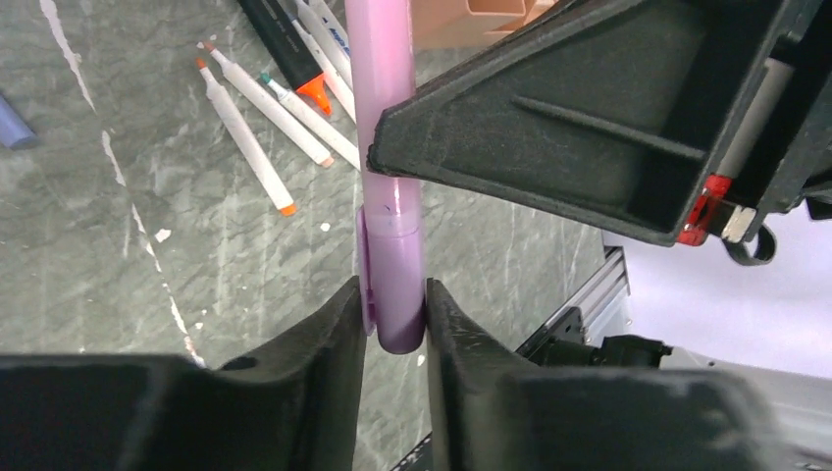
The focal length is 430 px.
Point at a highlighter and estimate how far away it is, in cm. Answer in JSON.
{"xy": [270, 20], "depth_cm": 28.3}
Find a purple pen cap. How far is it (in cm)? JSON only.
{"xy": [22, 141], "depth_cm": 20.7}
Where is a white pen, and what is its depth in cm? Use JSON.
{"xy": [234, 74], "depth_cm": 27.4}
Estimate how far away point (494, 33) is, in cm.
41.1
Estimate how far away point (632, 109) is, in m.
0.105
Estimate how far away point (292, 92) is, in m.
0.300
